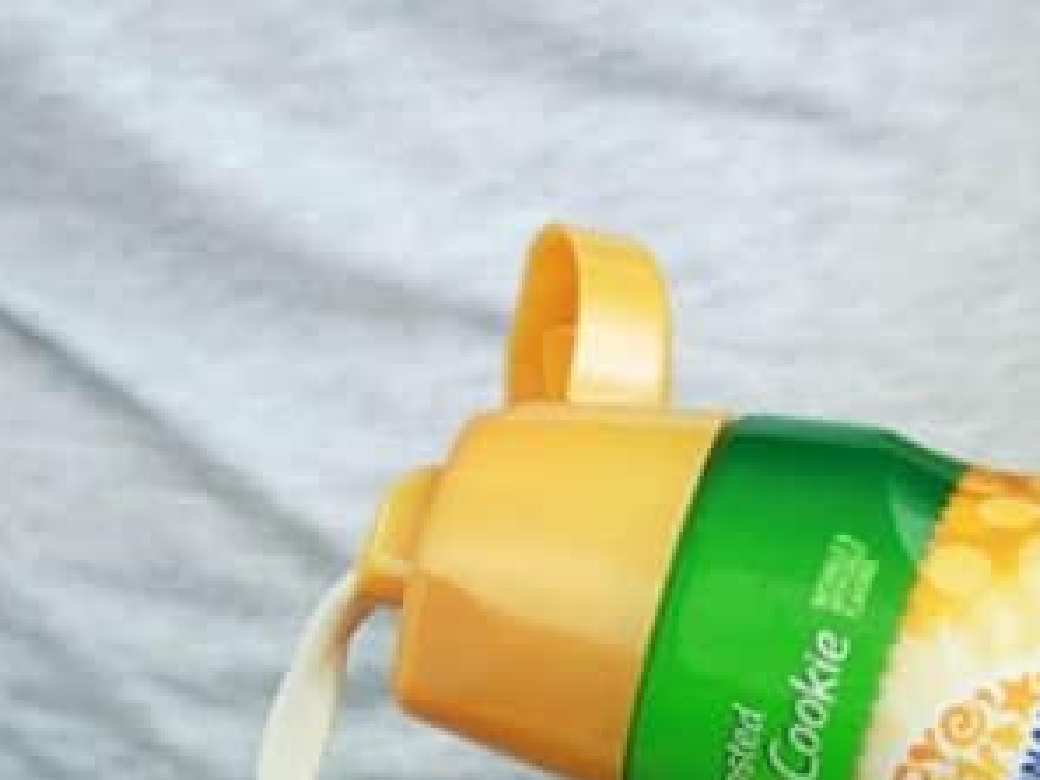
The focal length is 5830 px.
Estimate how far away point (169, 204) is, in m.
1.12
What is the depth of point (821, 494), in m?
0.84
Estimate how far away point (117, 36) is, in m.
1.12
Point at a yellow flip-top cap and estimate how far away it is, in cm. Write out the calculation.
Position in the image: (548, 522)
Opposite edges: (498, 746), (611, 236)
Size in pixels = sqrt((611 - 498)^2 + (746 - 236)^2) = 522 px
Actual size ≈ 7.6 cm
Depth = focal length * actual size / size in pixels = 5830 * 7.6 / 522 = 84.9 cm
